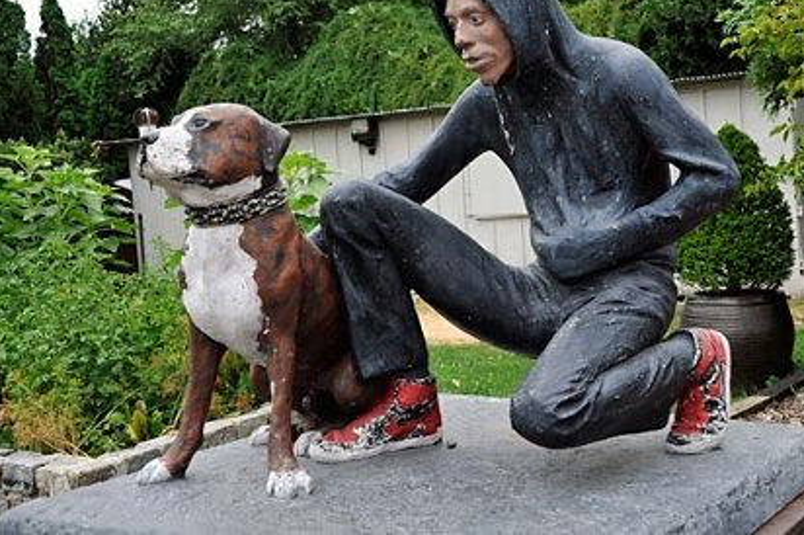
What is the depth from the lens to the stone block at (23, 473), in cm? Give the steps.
Opposite edges: (3, 462), (48, 462)
Actual size across the view: about 17.2 cm
Size in the image = 48 - 3 = 45 px
Focal length: about 1120 px
Depth = focal length * actual size / size in the image = 1120 * 17.2 / 45 = 428.1 cm
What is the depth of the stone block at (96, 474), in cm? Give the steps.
Opposite edges: (68, 481), (117, 467)
Actual size across the view: about 18.2 cm
Size in the image = sqrt((117 - 68)^2 + (481 - 467)^2) = 51 px
Depth = focal length * actual size / size in the image = 1120 * 18.2 / 51 = 399.7 cm
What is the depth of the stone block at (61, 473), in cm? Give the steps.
Opposite edges: (35, 477), (87, 461)
Actual size across the view: about 19.8 cm
Size in the image = sqrt((87 - 35)^2 + (477 - 461)^2) = 54 px
Depth = focal length * actual size / size in the image = 1120 * 19.8 / 54 = 410.7 cm
